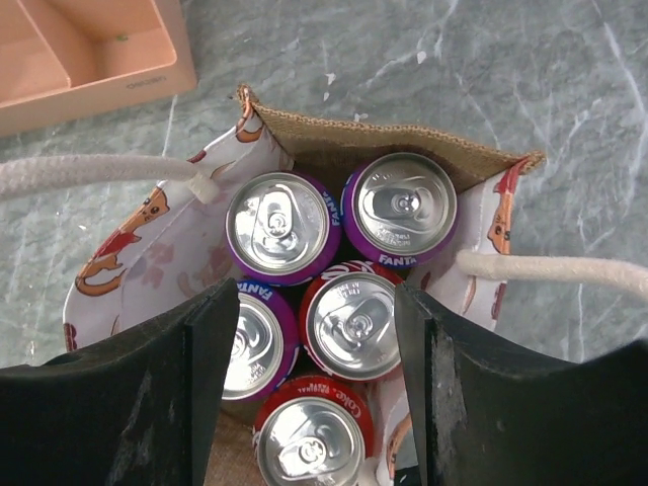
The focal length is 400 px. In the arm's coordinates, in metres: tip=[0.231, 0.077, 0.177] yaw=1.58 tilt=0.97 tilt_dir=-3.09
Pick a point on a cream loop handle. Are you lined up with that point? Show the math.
Cream loop handle: pixel (624, 275)
Going straight down, the gripper lands at: (332, 282)
Offset right in the image ≈ 0.102 m
Offset up in the image ≈ 0.004 m
Image right, in the arm's axes = (cos(yaw), sin(yaw)) = (cos(1.58), sin(1.58)) = (-0.009, 1.000)
Image up, in the arm's axes = (-sin(yaw), cos(yaw)) = (-1.000, -0.009)
Move = offset right · image right + offset up · image up = 0.102 · (-0.009, 1.000) + 0.004 · (-1.000, -0.009) = (-0.005, 0.102) m
Goal = tip + move = (0.231, 0.077) + (-0.005, 0.102) = (0.226, 0.179) m
Length of the move = √((-0.005)² + 0.102²) = 0.102 m
Lined up (within 0.02 m)? 0.102 ≥ 0.02, so no
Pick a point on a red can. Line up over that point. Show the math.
Red can: pixel (347, 329)
Going straight down, the gripper lands at: (332, 282)
Offset right in the image ≈ 0.008 m
Offset up in the image ≈ -0.023 m
Image right, in the arm's axes = (cos(yaw), sin(yaw)) = (cos(1.58), sin(1.58)) = (-0.009, 1.000)
Image up, in the arm's axes = (-sin(yaw), cos(yaw)) = (-1.000, -0.009)
Move = offset right · image right + offset up · image up = 0.008 · (-0.009, 1.000) + (-0.023) · (-1.000, -0.009) = (0.023, 0.008) m
Goal = tip + move = (0.231, 0.077) + (0.023, 0.008) = (0.254, 0.085) m
Length of the move = √(0.023² + 0.008²) = 0.024 m
Lined up to begin with (within 0.02 m)? 0.024 ≥ 0.02, so no
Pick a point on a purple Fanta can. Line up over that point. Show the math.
Purple Fanta can: pixel (399, 201)
Going straight down, the gripper lands at: (332, 282)
Offset right in the image ≈ 0.034 m
Offset up in the image ≈ 0.042 m
Image right, in the arm's axes = (cos(yaw), sin(yaw)) = (cos(1.58), sin(1.58)) = (-0.009, 1.000)
Image up, in the arm's axes = (-sin(yaw), cos(yaw)) = (-1.000, -0.009)
Move = offset right · image right + offset up · image up = 0.034 · (-0.009, 1.000) + 0.042 · (-1.000, -0.009) = (-0.042, 0.034) m
Goal = tip + move = (0.231, 0.077) + (-0.042, 0.034) = (0.189, 0.111) m
Length of the move = √((-0.042)² + 0.034²) = 0.054 m
Lined up to begin with (within 0.02 m)? 0.054 ≥ 0.02, so no
